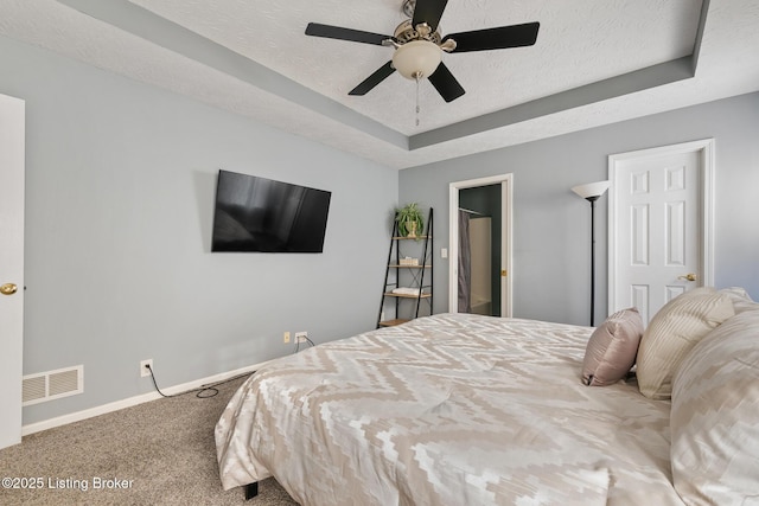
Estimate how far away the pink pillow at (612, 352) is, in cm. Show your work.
Edges: (623, 309), (602, 386)
Real size ≈ 31.0 cm
Size in the image = √((623 - 602)² + (386 - 309)²) = 80 px
Focal length ≈ 330 px
Distance from the camera = focal length · real size / size in the image = 330 · 31.0 / 80 = 127.9 cm
